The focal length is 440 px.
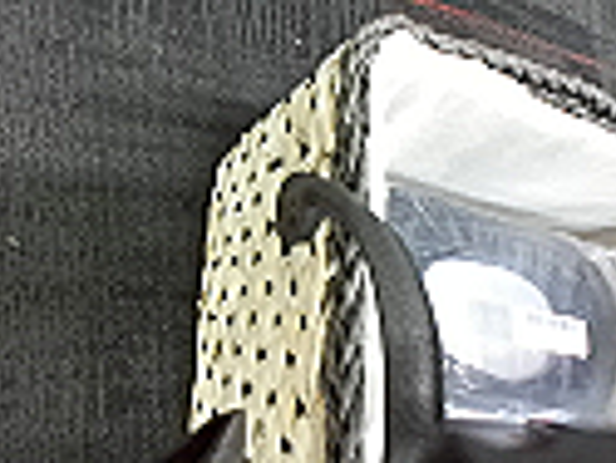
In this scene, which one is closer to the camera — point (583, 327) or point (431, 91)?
point (431, 91)

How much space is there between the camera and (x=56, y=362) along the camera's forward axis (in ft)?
0.810

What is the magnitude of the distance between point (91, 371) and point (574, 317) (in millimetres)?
349

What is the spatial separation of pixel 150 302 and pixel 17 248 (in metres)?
0.081

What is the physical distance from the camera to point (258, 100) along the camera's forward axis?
1.137 feet

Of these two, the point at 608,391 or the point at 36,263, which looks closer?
the point at 36,263

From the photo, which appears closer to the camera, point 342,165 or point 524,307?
point 342,165

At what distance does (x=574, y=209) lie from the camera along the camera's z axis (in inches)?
13.93

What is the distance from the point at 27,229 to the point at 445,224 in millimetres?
258

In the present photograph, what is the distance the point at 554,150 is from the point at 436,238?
8.4cm

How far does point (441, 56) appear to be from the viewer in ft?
0.605

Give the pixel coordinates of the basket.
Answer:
[263,322]

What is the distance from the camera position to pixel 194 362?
282 mm

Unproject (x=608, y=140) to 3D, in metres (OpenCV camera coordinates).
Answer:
(0.165, -0.050, 0.246)

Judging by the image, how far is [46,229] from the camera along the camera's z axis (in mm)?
259

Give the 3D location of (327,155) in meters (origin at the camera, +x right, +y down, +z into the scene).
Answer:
(0.007, -0.029, 0.168)

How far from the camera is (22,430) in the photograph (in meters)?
0.233

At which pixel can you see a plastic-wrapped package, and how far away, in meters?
[510,327], 0.323 meters

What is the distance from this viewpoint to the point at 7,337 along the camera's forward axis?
9.40 inches
